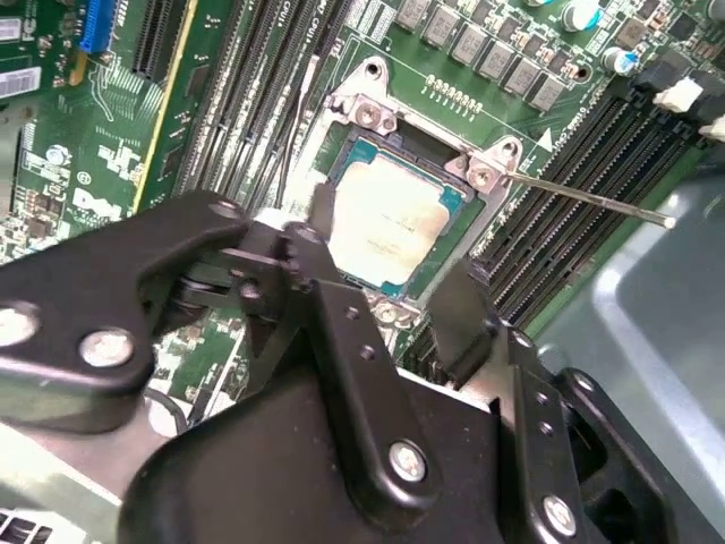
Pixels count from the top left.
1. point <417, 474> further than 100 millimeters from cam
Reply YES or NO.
NO
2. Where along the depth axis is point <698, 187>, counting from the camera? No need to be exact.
16 centimeters
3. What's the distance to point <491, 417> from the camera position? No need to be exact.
9 centimeters
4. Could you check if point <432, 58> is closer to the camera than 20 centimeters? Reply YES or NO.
YES
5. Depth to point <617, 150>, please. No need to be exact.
16 centimeters
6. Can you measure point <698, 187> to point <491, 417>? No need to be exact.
14 centimeters
